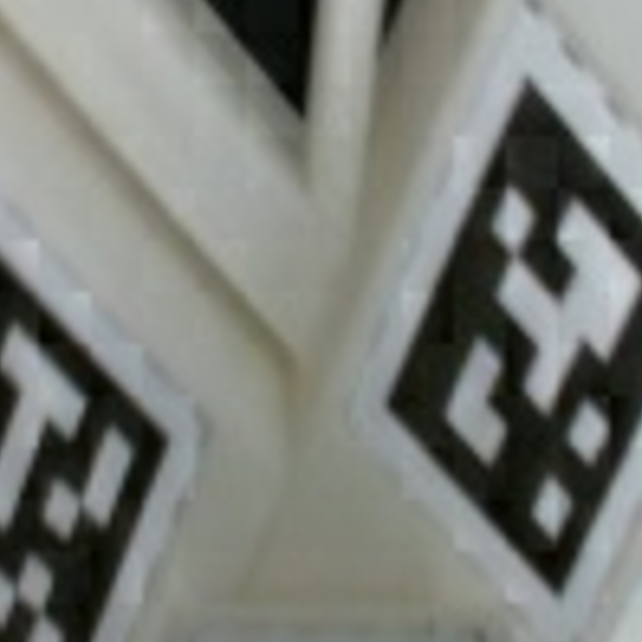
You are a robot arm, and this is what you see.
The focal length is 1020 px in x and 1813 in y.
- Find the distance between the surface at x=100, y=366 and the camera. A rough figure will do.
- Around 9 cm.
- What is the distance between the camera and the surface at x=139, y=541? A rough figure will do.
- Around 9 cm.
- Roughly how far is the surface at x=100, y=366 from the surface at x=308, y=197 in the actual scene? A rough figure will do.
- Around 2 cm.
